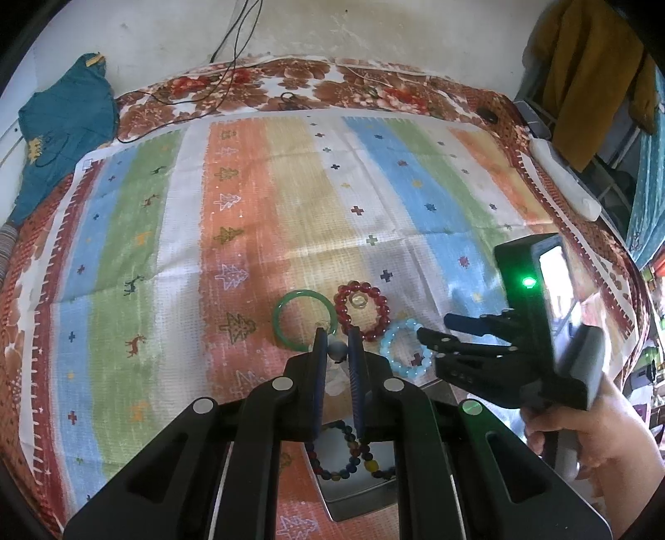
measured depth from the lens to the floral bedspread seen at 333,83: 24.2 in
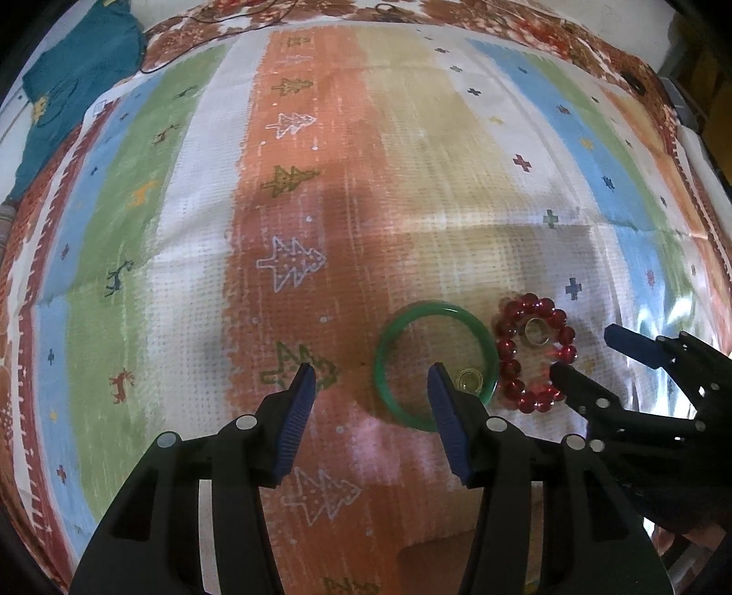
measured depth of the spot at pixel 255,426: 3.0 in
